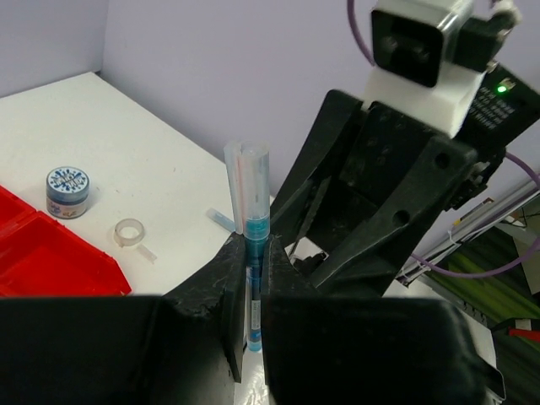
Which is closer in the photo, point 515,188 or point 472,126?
point 472,126

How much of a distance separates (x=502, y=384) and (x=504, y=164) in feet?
1.735

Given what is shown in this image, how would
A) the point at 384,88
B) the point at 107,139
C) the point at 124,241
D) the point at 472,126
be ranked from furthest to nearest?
the point at 107,139, the point at 124,241, the point at 472,126, the point at 384,88

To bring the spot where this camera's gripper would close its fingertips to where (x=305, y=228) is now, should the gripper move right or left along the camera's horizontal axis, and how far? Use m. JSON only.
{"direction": "right", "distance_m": 0.029}

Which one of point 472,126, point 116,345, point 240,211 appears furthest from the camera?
point 472,126

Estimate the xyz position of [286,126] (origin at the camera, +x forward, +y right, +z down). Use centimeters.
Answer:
(79.9, 4.0, -19.1)

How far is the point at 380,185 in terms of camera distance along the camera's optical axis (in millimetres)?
190

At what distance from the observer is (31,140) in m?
0.659

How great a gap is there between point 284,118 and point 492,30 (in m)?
0.657

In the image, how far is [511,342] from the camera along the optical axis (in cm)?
213.9

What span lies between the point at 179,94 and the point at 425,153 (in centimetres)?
81.0

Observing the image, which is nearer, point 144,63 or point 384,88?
point 384,88

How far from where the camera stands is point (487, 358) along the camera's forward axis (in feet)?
2.735

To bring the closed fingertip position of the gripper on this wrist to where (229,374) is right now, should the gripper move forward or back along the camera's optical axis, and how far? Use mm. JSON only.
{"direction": "back", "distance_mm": 76}

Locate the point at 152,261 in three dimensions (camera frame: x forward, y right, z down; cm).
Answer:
(60.7, -21.6, 10.4)

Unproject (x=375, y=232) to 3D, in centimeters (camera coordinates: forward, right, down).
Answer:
(16.3, 5.2, 1.3)

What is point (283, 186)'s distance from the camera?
18.8 cm

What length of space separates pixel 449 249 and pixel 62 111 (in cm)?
94.8

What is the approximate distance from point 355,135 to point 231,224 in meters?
0.559

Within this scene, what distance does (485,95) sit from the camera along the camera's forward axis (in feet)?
0.691

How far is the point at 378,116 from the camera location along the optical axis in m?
0.185

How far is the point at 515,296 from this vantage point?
106.35 inches

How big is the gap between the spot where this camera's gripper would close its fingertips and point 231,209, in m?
0.636

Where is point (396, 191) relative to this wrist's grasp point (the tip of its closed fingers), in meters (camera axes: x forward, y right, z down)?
(0.017, 0.070, -0.023)

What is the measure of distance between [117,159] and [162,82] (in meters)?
0.265

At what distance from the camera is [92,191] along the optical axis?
0.646 metres

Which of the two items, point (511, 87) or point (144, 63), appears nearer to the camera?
point (511, 87)
